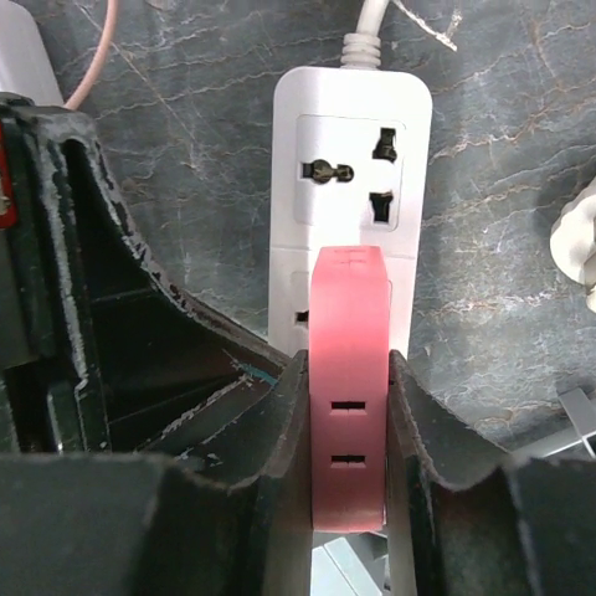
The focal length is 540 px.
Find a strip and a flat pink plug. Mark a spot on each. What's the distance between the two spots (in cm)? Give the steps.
Strip: at (354, 137), depth ≈ 16.5 cm
Flat pink plug: at (348, 311), depth ≈ 11.0 cm
Offset in the image plane ≈ 5.2 cm
Depth offset = 16.5 − 11.0 = 5.5 cm
Total distance = √(offset in the image plane² + depth offset²) = √(5.2² + 5.5²) = 7.6 cm
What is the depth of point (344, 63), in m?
0.172
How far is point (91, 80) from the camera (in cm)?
17.0
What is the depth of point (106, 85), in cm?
19.7
